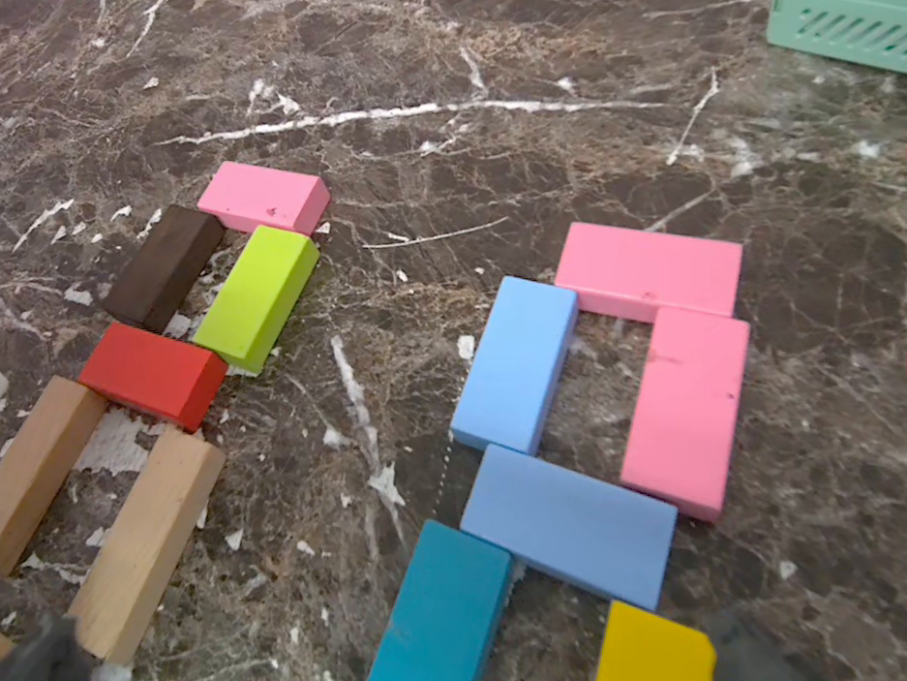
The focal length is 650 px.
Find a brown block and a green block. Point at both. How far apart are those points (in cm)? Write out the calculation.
Brown block: pixel (113, 607), depth ≈ 23.1 cm
Green block: pixel (256, 300), depth ≈ 28.4 cm
Gap in the image plane ≈ 10.8 cm
Depth gap = 28.4 − 23.1 = 5.3 cm
Total distance = √(gap in the image plane² + depth gap²) = √(10.8² + 5.3²) = 12.0 cm
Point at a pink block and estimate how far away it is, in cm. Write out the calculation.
Position in the image: (681, 438)
Edges: (669, 500), (706, 315)
Size in the image = √((706 − 669)² + (500 − 315)²) = 189 px
Physical size ≈ 6.0 cm
Distance = focal length × physical size / size in the image = 650 × 6.0 / 189 = 20.6 cm
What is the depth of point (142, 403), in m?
0.274
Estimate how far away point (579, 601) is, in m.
0.202
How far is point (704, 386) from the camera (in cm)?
20.9
